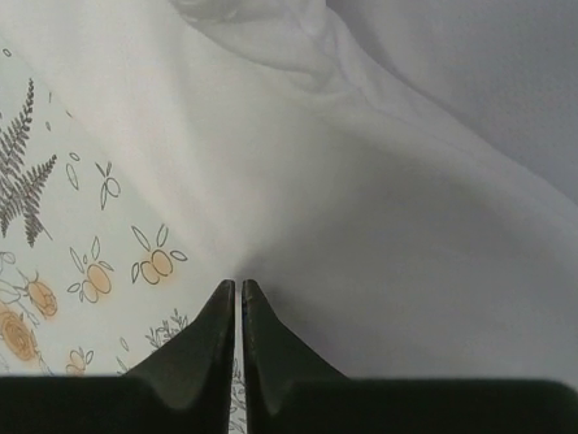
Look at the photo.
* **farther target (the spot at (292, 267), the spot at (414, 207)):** the spot at (292, 267)
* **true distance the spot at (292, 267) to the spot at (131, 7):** 8.9 cm
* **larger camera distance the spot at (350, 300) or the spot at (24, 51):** the spot at (24, 51)
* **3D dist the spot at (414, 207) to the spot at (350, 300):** 3.3 cm
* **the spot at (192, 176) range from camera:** 15.4 cm
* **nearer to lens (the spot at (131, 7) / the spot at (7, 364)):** the spot at (131, 7)
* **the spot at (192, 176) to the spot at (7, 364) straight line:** 17.8 cm
